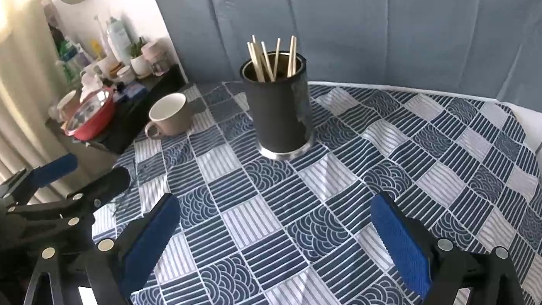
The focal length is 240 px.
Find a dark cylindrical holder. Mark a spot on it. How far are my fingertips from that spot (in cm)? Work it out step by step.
Where the fingertips would meet: pixel (274, 193), depth ≈ 12.9 cm
Dark cylindrical holder: pixel (280, 109), depth ≈ 36.5 cm
Ahead = object depth - fingertip depth = 36.5 - 12.9 = 23.6 cm
Right of the fingertips ≈ 1.2 cm
Down from the fingertips ≈ -6.5 cm
Straight-line distance = √(ahead² + right² + down²) = √(23.6² + 1.2² + (-6.5)²) = 24.5 cm
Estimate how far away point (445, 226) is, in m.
0.270
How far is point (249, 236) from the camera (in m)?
0.335
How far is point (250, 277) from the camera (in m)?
0.286
